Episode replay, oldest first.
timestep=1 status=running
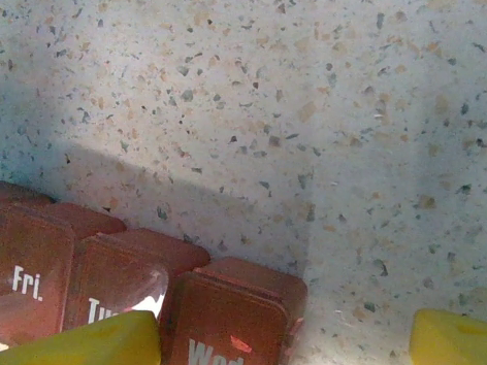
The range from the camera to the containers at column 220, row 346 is 9.0 cm.
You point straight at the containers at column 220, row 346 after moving 1.4 cm to the left and 0.1 cm down.
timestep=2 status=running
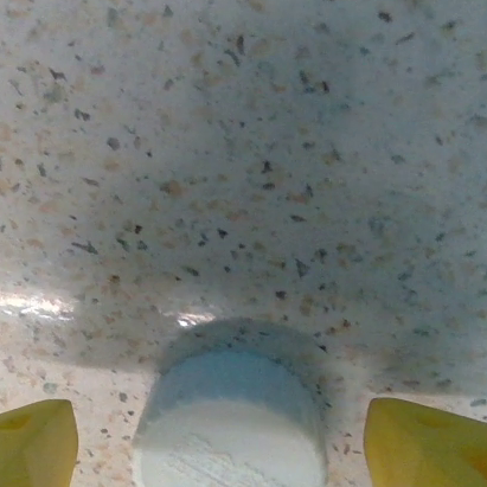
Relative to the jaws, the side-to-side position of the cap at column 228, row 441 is 0.2 cm to the right.
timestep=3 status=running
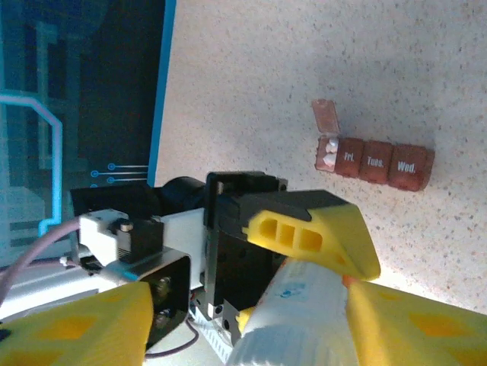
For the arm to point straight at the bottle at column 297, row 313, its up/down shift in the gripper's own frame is 1.3 cm down.
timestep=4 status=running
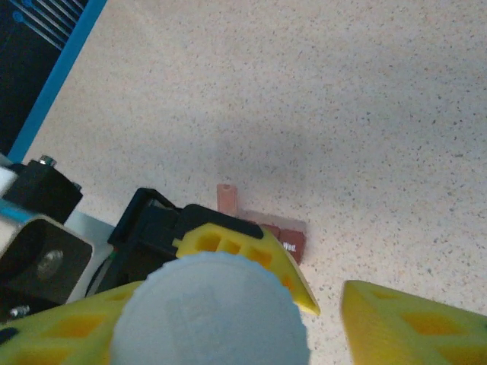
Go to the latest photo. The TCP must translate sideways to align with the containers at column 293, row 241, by 5.3 cm to the right.
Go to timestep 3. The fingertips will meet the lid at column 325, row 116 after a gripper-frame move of 8.0 cm to the right, 0.1 cm up and 23.8 cm forward.
